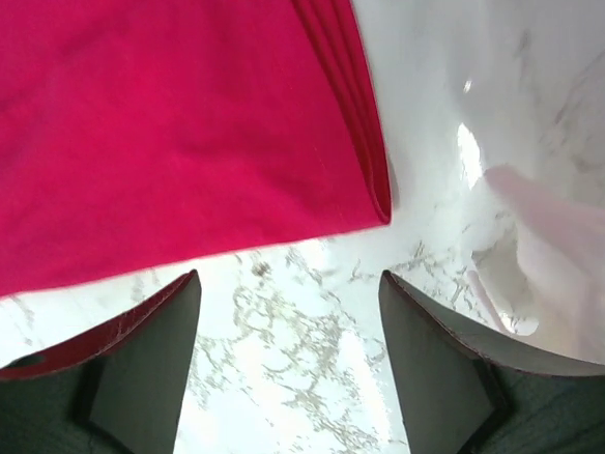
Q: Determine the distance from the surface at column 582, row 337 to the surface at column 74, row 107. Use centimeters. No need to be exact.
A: 30 centimeters
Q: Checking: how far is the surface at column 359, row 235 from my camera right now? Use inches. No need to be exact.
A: 9 inches
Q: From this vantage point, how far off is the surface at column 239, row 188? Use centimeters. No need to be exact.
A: 22 centimeters
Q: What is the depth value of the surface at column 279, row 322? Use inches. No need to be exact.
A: 10 inches
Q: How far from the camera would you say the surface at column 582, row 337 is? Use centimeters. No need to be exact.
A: 22 centimeters
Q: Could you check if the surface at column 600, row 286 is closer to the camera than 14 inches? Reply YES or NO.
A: YES
